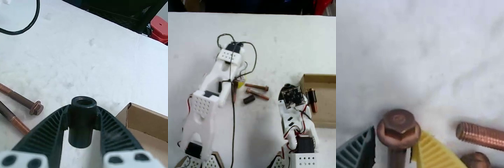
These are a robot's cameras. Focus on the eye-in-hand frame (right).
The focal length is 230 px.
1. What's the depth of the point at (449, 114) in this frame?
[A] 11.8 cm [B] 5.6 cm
A
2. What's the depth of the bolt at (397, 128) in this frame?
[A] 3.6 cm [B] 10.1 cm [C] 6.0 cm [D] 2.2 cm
B
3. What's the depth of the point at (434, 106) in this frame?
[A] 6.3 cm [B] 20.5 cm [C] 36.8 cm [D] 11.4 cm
D
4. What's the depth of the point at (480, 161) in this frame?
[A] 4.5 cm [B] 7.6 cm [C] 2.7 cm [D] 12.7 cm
D
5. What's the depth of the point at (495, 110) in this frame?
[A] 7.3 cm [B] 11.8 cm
B
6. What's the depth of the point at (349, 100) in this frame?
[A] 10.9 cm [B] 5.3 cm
A
